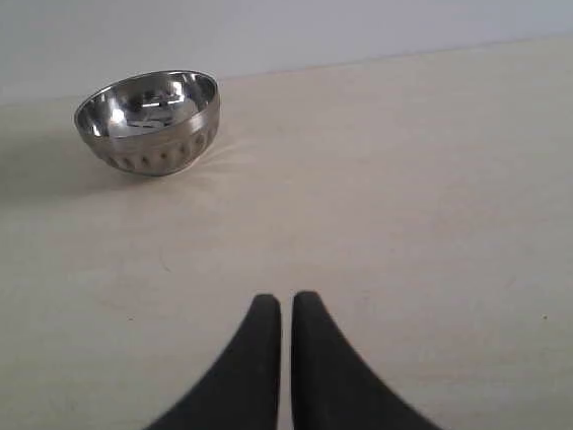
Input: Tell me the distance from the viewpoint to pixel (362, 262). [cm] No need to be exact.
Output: Around 37cm.
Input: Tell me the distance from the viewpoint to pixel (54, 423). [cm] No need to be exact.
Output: Around 30cm.
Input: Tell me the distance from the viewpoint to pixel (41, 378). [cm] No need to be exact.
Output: Around 32cm.
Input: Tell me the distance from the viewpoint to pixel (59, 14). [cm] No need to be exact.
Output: Around 61cm.
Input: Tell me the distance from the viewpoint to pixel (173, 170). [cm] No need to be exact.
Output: Around 47cm.
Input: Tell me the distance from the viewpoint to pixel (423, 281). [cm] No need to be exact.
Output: Around 35cm.
